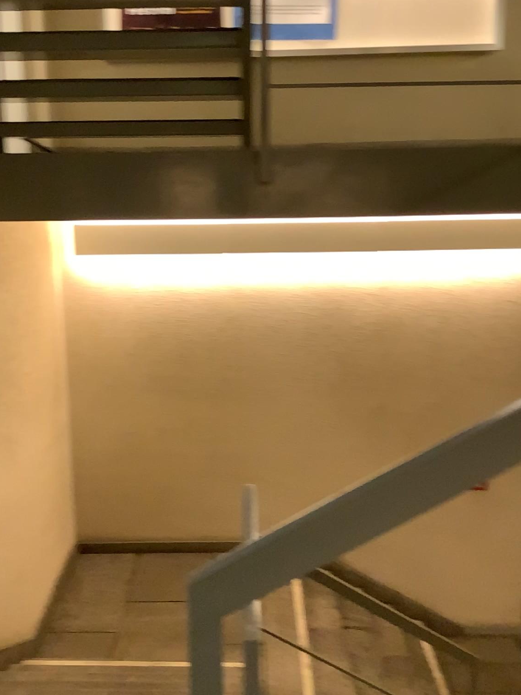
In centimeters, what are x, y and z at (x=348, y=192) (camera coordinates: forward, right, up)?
(392, 47, 83)

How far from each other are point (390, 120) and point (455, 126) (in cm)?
34

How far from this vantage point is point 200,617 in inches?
45.6

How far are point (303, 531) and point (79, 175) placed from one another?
10.3 feet

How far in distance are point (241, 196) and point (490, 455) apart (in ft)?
9.85

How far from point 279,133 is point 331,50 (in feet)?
1.57

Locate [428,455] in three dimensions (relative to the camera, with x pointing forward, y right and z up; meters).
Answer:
(1.12, 0.25, -0.16)

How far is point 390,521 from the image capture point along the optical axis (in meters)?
1.14

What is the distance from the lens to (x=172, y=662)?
4.00m

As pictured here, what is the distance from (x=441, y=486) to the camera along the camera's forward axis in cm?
113

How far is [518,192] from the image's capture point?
12.3 ft

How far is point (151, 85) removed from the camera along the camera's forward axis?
3447 mm

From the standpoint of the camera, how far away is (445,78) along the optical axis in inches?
146

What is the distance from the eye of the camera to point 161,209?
3915mm

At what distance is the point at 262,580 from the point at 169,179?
3058mm

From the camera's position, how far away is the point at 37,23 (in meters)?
3.10

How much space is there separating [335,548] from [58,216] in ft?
10.1

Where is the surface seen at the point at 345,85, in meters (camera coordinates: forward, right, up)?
(3.73, 0.43, 1.34)
